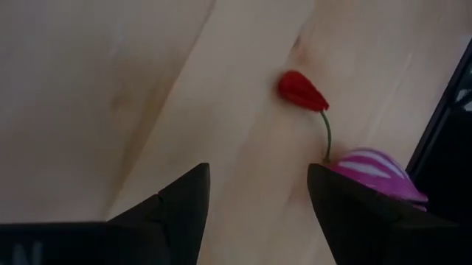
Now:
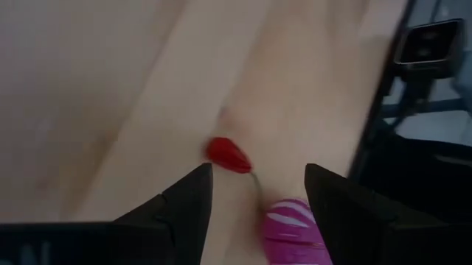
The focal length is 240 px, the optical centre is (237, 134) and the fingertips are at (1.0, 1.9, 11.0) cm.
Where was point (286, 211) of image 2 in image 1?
[362, 160]
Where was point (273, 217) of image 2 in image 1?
[347, 166]
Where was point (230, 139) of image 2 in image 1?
[304, 75]
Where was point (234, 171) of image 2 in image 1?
[306, 108]
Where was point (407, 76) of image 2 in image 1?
out of view
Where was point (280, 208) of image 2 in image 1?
[354, 157]
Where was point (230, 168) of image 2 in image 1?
[302, 106]
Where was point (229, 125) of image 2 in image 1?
[303, 59]
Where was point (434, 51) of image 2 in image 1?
out of view
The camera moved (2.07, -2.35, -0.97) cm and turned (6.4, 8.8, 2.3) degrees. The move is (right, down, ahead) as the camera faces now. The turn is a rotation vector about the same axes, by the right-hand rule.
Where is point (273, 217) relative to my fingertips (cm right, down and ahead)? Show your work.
Match in image 1: (347, 166)
Lens distortion: small
With the camera's turn undone = (347, 166) rotated by (-6.4, -8.8, -2.3) degrees = (308, 188)
Shift in x = 308 - 273 = 35 px
Pixels from centre = 308 - 237 = 71 px
Depth = (focal length × move right - pixels from centre × move ahead) / shift = (240 × 2.07 - 71 × (-0.97)) / 35 = (496.8 - (-68.87)) / 35 = 565.67 / 35 = 16.2 cm
Right of the camera = (x - centre x) × depth / focal length = (273 - 237) × 16.2 / 240 = 2.4 cm
Down from the camera = (y - centre y) × depth / focal length = (217 - 134) × 16.2 / 240 = 5.6 cm
From the fingertips = (right, down, depth) - fingertips = (2.4, 5.6, 16.2) - (1.0, 1.9, 11.0) = (1.4, 3.7, 5.2) cm
Would the fingertips close on that exact spot? no
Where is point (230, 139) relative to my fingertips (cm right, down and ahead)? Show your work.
Match in image 1: (304, 75)
Lens distortion: small
With the camera's turn undone = (304, 75) rotated by (-6.4, -8.8, -2.3) degrees = (263, 102)
Shift in y = 102 - 139 = -37 px
Pixels from centre = 102 - 134 = -32 px
Depth = (focal length × move down - pixels from centre × move ahead) / shift = (240 × (-2.35) - (-32) × (-0.97)) / (-37) = (-564 - 31.04) / (-37) = -595.04 / (-37) = 16.1 cm
Right of the camera = (x - centre x) × depth / focal length = (230 - 237) × 16.1 / 240 = -0.5 cm
Down from the camera = (y - centre y) × depth / focal length = (139 - 134) × 16.1 / 240 = 0.3 cm
From the fingertips = (right, down, depth) - fingertips = (-0.5, 0.3, 16.1) - (1.0, 1.9, 11.0) = (-1.5, -1.6, 5.1) cm
Would the fingertips close on that exact spot? no
